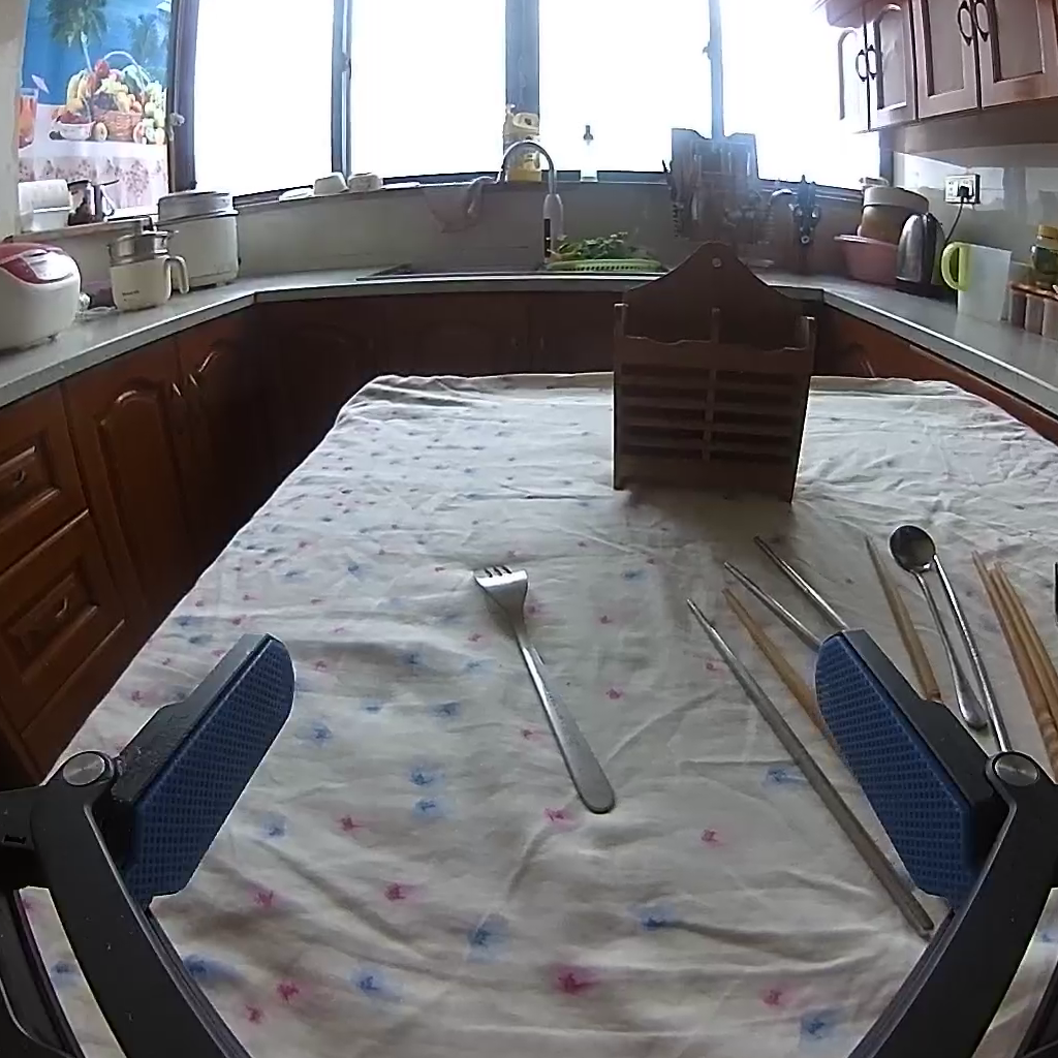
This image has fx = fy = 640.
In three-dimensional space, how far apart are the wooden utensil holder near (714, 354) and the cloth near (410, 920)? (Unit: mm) About 388 mm, straight-line.
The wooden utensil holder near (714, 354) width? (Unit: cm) About 14.3 cm, judging by the image.
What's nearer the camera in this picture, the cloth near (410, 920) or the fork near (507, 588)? That's the cloth.
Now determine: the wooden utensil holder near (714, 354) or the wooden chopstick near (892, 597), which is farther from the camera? The more distant is the wooden utensil holder.
